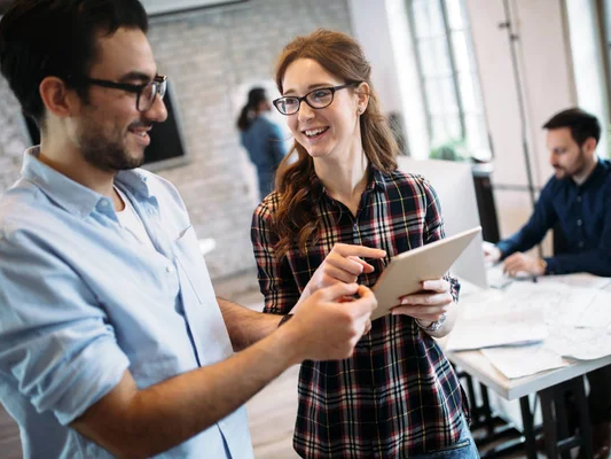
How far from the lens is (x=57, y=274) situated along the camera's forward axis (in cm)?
81

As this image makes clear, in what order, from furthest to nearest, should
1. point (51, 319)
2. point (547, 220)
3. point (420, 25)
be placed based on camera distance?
point (420, 25) > point (547, 220) > point (51, 319)

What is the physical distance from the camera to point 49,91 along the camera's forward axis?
873 mm

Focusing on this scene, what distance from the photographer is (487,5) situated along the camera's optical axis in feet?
13.8

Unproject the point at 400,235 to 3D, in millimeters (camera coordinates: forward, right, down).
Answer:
(1306, 210, 14)

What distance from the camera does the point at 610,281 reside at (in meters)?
2.19

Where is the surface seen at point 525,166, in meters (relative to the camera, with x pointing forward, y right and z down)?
(4.18, 1.56, -0.44)

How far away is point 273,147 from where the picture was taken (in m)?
5.48

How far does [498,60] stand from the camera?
4241mm

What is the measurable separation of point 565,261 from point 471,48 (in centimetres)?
283

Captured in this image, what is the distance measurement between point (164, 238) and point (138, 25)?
36 centimetres

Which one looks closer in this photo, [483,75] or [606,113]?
[606,113]

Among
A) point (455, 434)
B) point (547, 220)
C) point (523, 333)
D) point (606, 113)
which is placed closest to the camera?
point (455, 434)

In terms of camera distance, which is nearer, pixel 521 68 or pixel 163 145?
pixel 521 68

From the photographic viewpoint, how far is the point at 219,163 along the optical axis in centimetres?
620

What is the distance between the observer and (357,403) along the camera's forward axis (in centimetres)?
125

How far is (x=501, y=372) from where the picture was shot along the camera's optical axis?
5.42ft

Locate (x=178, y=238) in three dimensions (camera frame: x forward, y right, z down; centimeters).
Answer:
(112, -24, 2)

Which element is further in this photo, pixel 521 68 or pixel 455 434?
pixel 521 68

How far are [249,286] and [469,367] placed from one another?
4345 mm

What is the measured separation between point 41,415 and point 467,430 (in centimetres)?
87

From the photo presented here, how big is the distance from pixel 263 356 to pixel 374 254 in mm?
370

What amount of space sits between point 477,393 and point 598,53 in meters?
2.22
